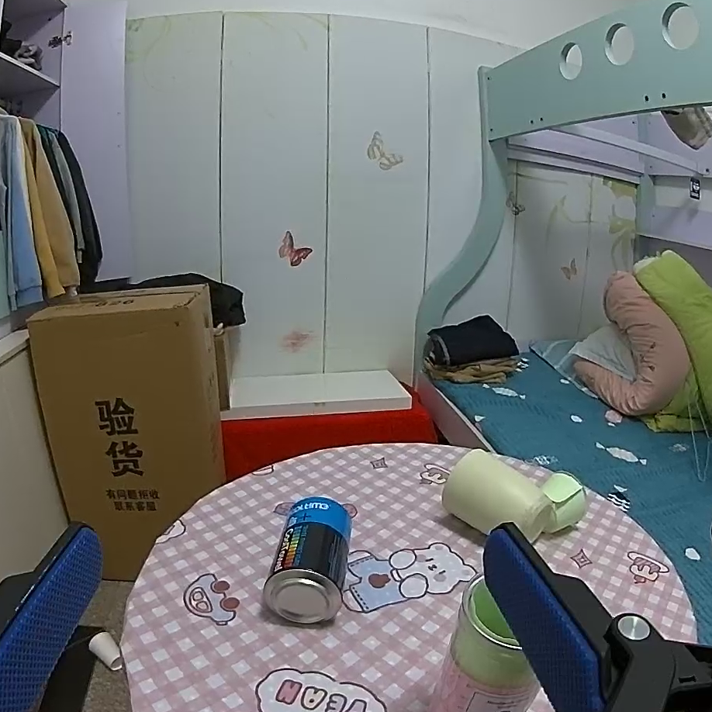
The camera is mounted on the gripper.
[request] A person stands in front of the camera, facing it. Which of their hands, left or right, is nearer to the cardboard box @ (123,363)?
[reply] right
[request] If this photo were printed on thin paper and viewed from the back against a light, which side would the cardboard box @ (123,363) be on, right or left?
[reply] right
